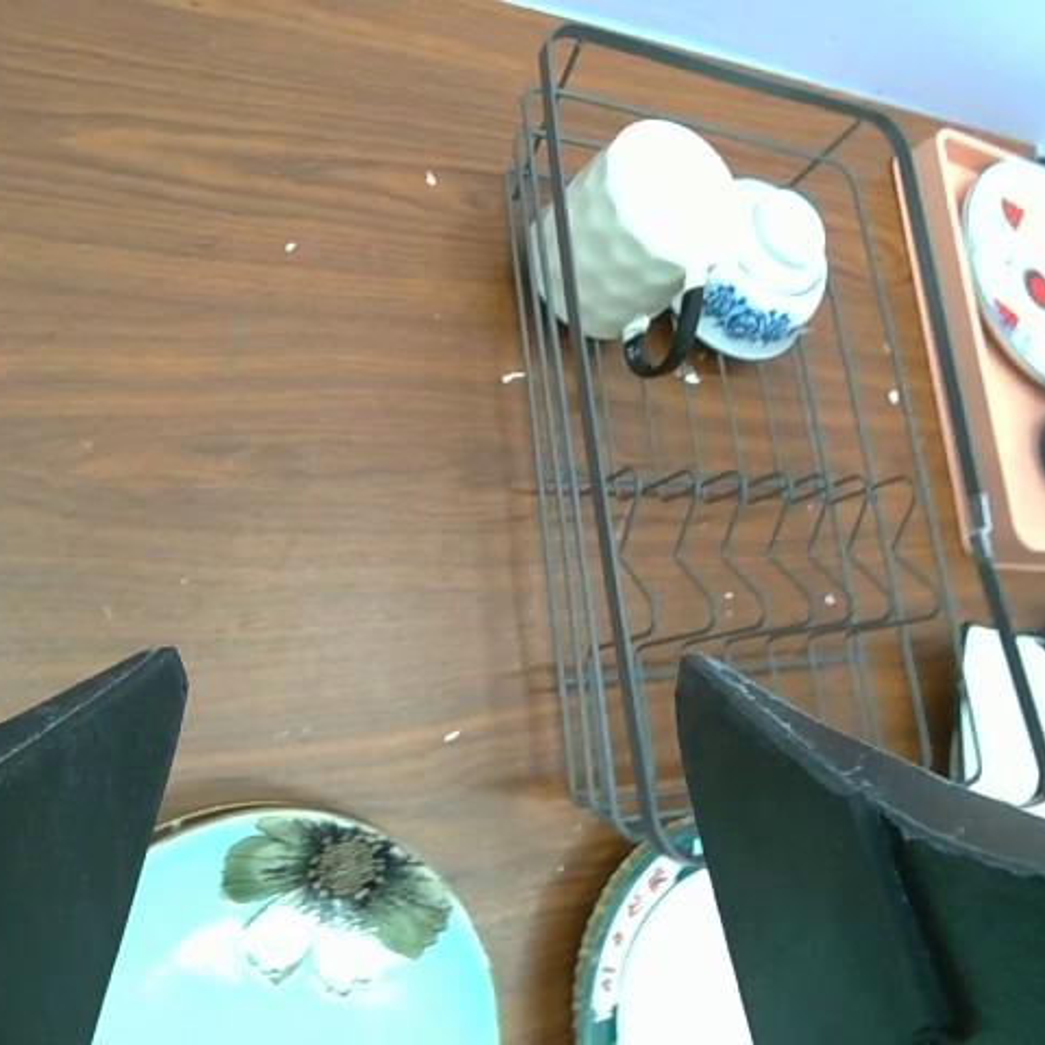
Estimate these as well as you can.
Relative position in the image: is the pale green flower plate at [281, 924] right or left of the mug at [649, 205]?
Left.

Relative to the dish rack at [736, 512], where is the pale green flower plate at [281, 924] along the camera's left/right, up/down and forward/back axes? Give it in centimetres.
Left 24.5 centimeters, down 17.6 centimeters, back 17.8 centimeters.

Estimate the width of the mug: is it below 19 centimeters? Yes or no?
Yes.

